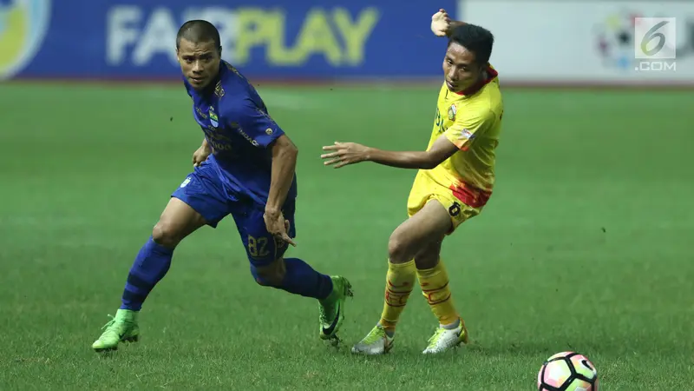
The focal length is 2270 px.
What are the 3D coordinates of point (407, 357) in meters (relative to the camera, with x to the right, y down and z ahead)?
(0.36, 0.97, 13.68)

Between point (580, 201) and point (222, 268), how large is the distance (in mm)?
9580

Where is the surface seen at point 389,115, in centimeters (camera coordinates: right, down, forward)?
(94, -178, 5053)

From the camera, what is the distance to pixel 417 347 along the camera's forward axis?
1467cm

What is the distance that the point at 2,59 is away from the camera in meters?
61.8

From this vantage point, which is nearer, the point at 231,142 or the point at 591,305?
the point at 231,142

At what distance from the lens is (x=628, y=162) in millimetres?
37312

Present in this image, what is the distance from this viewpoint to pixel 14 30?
61.3m

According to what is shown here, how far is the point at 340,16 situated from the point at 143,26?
5.62 meters

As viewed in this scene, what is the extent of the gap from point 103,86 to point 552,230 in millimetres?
39114

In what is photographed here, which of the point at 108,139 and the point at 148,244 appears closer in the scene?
the point at 148,244

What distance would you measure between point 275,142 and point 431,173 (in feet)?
5.78

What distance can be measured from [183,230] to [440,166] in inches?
71.0

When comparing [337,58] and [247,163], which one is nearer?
[247,163]

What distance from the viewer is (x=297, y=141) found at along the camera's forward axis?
41844 millimetres

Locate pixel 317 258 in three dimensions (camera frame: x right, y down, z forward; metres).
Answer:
(-0.28, 0.60, 21.55)

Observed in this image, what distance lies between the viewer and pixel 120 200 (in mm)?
28750

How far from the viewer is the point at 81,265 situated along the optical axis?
20.4m

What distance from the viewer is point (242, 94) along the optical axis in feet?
43.0

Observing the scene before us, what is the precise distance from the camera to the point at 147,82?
63937 millimetres

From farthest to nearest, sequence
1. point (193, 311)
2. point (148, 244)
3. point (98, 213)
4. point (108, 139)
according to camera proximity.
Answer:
point (108, 139) → point (98, 213) → point (193, 311) → point (148, 244)

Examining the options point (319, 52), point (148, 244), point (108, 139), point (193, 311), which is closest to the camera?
point (148, 244)

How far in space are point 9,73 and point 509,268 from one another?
142ft
